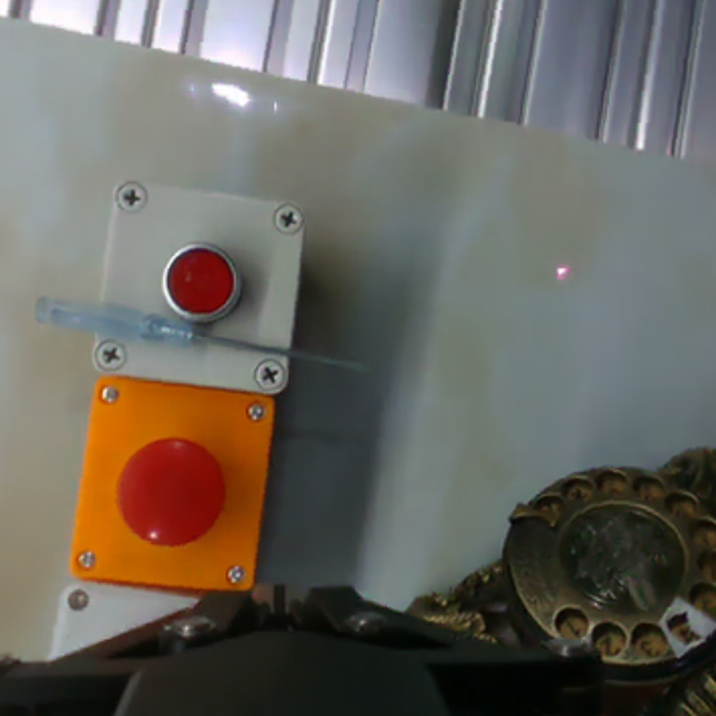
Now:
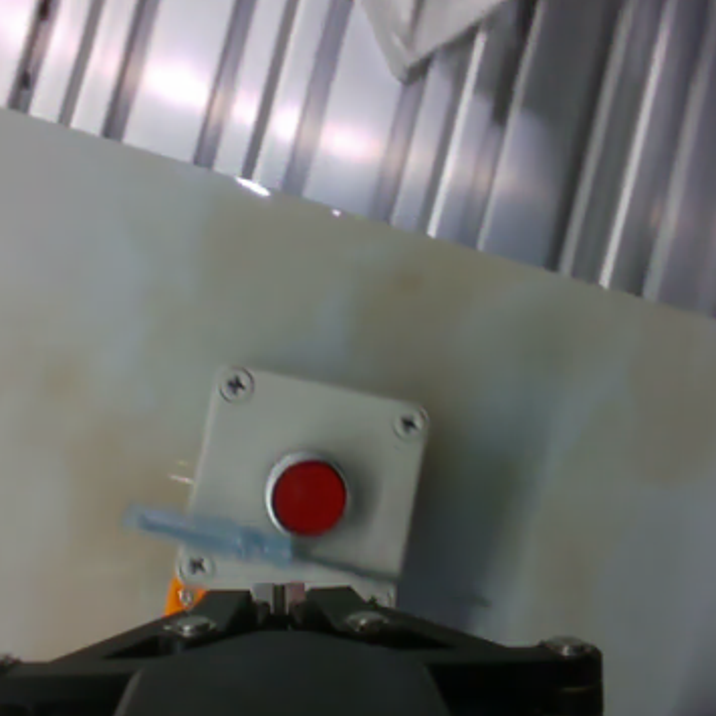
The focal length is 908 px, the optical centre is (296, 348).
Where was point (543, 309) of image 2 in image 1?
[427, 140]
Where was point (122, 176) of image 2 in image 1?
[32, 47]
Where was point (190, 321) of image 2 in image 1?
[106, 174]
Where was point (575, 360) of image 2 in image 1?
[460, 183]
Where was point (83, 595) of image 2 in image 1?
[32, 424]
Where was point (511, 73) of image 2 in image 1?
out of view
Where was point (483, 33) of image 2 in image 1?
out of view
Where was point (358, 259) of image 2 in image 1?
[254, 107]
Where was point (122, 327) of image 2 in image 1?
[45, 184]
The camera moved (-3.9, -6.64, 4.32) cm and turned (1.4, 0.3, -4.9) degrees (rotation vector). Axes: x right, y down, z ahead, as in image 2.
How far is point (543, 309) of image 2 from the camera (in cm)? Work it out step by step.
Same point in image 1: (427, 140)
Lens distortion: small
Without the rotation = (427, 140) rotated by (-1.4, -0.3, 4.9) degrees = (438, 175)
Shift in y = 175 − 309 = -134 px
Pixels from centre = 175 − 348 = -173 px
Depth = (focal length × move down − pixels from centre × move ahead) / shift = (908 × (-6.64) − (-173) × 4.32) / (-134) = (-6029.12 − (-747.36)) / (-134) = -5281.76 / (-134) = 39.4 cm
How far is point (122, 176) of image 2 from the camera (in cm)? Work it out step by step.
Same point in image 1: (32, 47)
Lens distortion: small
Without the rotation = (32, 47) rotated by (-1.4, -0.3, 4.9) degrees = (55, 50)
Shift in y = 50 − 176 = -126 px
Pixels from centre = 50 − 348 = -298 px
Depth = (focal length × move down − pixels from centre × move ahead) / shift = (908 × (-6.64) − (-298) × 4.32) / (-126) = (-6029.12 − (-1287.36)) / (-126) = -4741.76 / (-126) = 37.6 cm
